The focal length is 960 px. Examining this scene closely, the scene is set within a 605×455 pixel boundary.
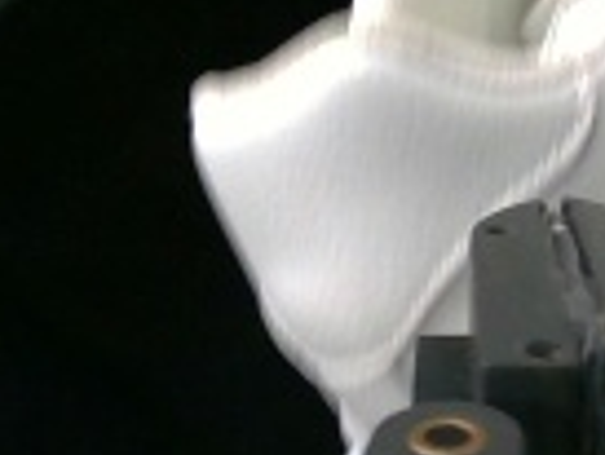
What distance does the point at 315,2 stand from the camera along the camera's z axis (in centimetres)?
131.8

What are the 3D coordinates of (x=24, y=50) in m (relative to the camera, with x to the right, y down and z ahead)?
(-0.312, -0.204, 1.175)

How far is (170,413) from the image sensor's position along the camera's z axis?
131.9cm

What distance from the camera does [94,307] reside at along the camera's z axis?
1.27 m

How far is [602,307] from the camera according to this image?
0.09 meters

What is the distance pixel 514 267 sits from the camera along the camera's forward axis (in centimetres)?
10.2

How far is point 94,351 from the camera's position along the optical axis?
1278mm

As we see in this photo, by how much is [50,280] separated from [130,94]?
24.7cm

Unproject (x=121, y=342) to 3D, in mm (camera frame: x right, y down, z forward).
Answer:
(-224, 147, 1289)

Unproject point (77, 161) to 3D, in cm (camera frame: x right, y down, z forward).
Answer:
(-26.4, -8.0, 122.6)

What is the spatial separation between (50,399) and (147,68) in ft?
1.41

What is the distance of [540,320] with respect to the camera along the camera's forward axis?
0.09 metres

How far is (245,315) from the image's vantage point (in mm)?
1340

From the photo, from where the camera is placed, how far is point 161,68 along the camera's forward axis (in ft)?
4.08

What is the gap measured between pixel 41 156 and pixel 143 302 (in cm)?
22.4
